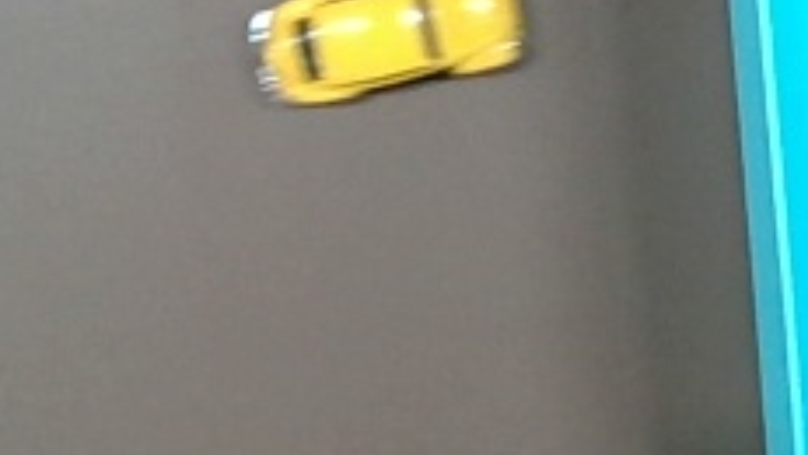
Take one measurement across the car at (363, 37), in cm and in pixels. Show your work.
True span ≈ 11.6 cm
Opposite edges: (256, 59), (520, 5)
Span in the image = √((520 - 256)² + (59 - 5)²) = 269 px
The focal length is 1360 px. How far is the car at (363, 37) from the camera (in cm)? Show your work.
Depth = focal length × true span / span in the image = 1360 × 11.6 / 269 = 58.6 cm
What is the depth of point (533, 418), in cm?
60.8
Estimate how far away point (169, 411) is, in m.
0.609
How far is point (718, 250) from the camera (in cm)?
59.7
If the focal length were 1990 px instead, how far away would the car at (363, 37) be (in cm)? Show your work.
Depth = focal length × true span / span in the image = 1990 × 11.6 / 269 = 85.8 cm
